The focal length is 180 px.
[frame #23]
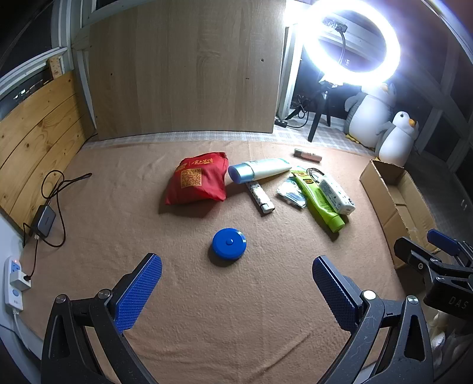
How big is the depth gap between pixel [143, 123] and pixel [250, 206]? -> 12.0 centimeters
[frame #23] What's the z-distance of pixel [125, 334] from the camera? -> 16.8 centimeters
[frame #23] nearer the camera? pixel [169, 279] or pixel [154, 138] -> pixel [169, 279]
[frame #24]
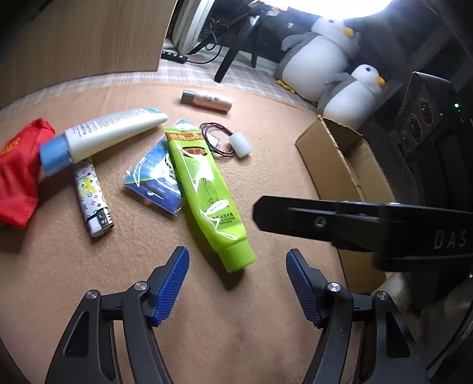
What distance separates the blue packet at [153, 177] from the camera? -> 15.6 centimeters
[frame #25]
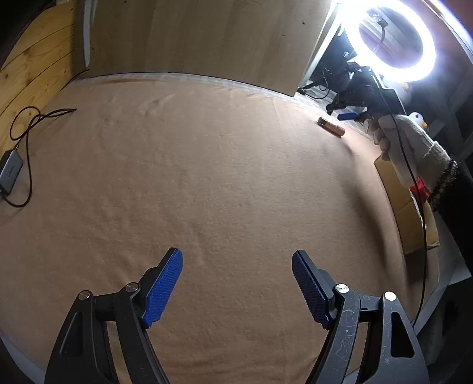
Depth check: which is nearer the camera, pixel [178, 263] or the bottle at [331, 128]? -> pixel [178, 263]
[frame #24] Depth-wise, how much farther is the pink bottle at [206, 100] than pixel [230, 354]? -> 10.3 centimeters
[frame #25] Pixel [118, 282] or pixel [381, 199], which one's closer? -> pixel [118, 282]
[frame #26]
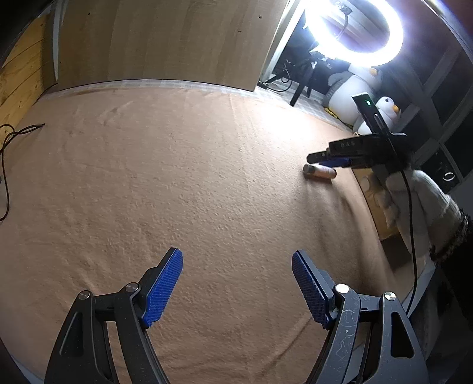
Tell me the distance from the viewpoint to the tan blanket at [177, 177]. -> 21.7 centimeters
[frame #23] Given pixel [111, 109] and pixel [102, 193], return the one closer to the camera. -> pixel [102, 193]
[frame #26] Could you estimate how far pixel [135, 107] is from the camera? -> 26.0 centimeters
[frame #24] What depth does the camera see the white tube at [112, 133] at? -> 13.5 centimeters
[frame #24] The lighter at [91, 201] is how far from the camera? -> 11.9 centimeters
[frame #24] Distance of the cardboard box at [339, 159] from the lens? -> 19.8 centimeters
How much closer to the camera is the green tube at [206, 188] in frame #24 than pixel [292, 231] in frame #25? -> 4.8 centimeters
